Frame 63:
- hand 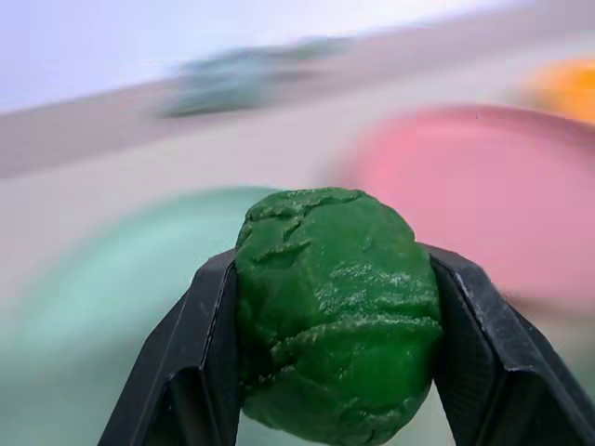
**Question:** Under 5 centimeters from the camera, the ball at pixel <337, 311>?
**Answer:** No.

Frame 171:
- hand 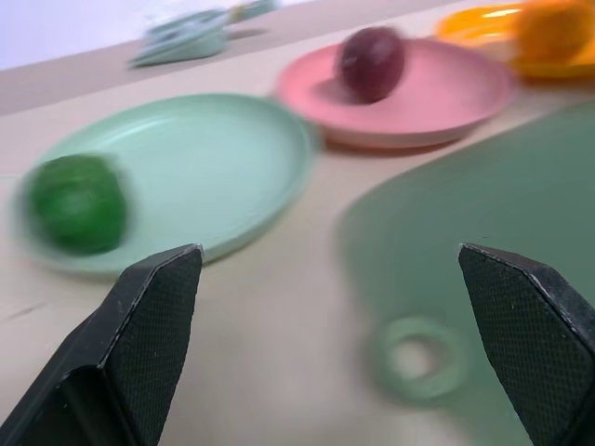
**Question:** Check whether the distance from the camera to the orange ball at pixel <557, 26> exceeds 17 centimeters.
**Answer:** Yes.

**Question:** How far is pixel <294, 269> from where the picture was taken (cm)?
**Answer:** 19 centimeters.

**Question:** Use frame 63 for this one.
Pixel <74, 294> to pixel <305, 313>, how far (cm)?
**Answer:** 18 centimeters.

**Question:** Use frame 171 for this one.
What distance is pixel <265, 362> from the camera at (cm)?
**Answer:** 15 centimeters.

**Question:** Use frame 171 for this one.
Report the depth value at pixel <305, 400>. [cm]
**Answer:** 14 centimeters.

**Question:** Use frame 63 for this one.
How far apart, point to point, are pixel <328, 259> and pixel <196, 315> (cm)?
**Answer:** 3 centimeters.

